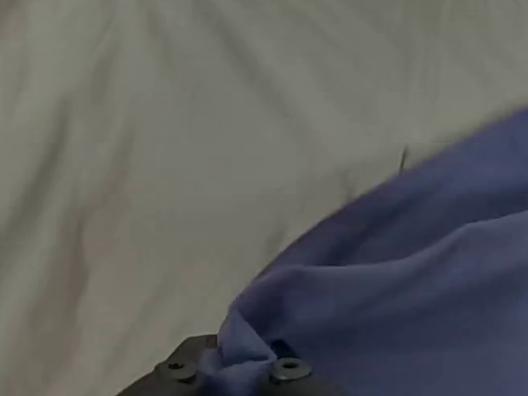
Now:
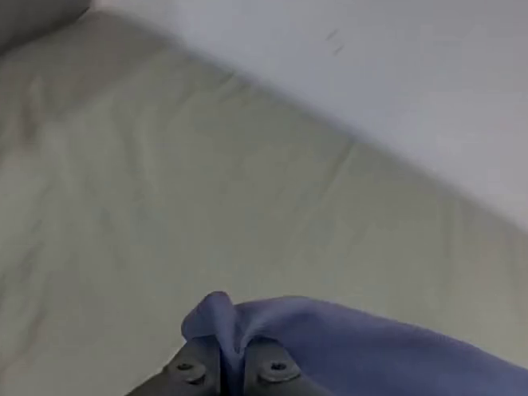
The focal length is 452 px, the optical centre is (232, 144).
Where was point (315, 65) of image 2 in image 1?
out of view
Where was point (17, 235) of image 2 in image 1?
[80, 44]
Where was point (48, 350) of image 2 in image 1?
[147, 187]
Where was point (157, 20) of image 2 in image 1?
out of view
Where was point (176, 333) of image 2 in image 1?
[334, 130]
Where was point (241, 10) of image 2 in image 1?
out of view
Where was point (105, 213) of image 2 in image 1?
out of view
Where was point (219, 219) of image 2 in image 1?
out of view
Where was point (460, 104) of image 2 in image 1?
out of view
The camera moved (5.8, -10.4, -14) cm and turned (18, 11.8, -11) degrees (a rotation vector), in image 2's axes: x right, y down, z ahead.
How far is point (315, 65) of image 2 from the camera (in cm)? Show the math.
Match in image 1: out of view, so can't triangulate
Estimated depth: about 106.6 cm
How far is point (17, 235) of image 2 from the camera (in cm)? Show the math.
Match in image 1: (80, 44)
Lens distortion: too large to triangulate
Estimated depth: about 46.0 cm
